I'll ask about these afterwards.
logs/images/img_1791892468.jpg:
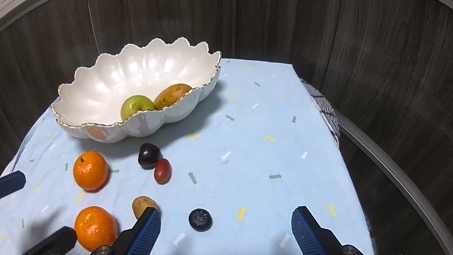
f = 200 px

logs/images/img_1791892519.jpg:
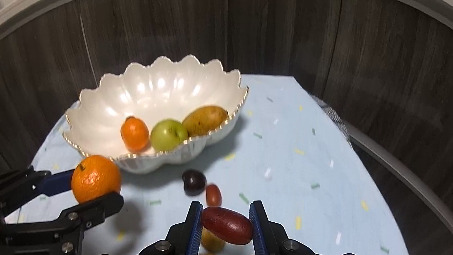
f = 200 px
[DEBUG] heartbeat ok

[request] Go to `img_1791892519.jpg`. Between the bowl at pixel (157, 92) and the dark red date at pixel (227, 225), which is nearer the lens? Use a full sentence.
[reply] Between the bowl at pixel (157, 92) and the dark red date at pixel (227, 225), the nearer to the camera turns out to be the dark red date.
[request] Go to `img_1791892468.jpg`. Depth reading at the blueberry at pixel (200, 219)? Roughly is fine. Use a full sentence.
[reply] Looking through the camera, the blueberry at pixel (200, 219) is about 0.17 meters away.
